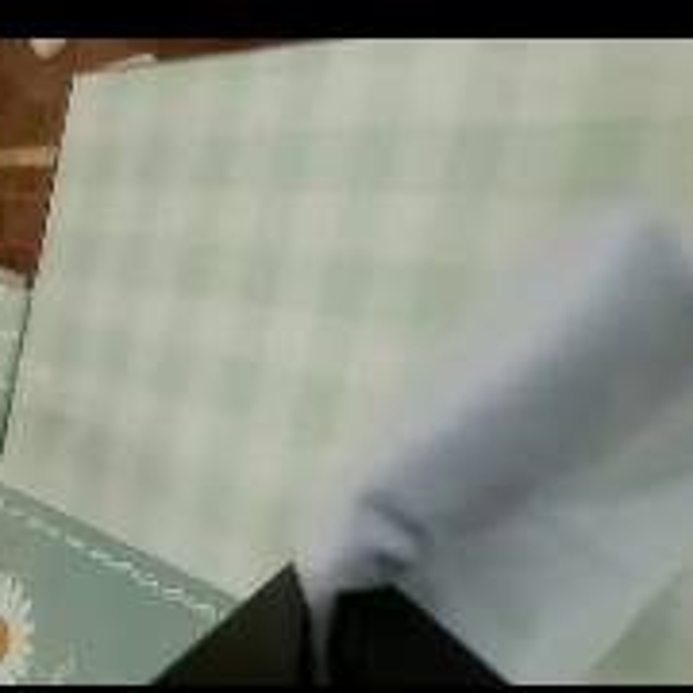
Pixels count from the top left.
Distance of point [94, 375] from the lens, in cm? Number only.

74.1

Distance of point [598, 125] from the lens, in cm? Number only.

45.9

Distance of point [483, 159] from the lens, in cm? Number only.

50.3

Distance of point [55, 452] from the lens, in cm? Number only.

76.7

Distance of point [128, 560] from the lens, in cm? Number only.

67.9

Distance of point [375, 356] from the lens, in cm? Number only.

53.9

